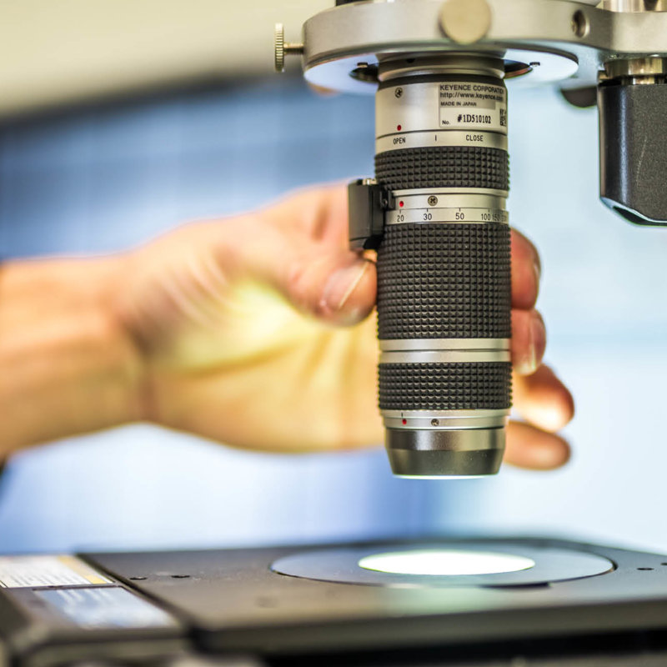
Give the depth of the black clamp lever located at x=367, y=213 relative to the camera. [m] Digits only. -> 0.561
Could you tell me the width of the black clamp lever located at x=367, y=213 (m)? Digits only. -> 0.012
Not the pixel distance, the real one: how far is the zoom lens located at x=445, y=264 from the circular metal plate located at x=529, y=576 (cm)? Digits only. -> 10.6
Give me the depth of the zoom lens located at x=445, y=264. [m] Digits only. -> 0.550
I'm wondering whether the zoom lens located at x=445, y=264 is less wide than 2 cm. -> no
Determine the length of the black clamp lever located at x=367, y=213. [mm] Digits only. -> 24
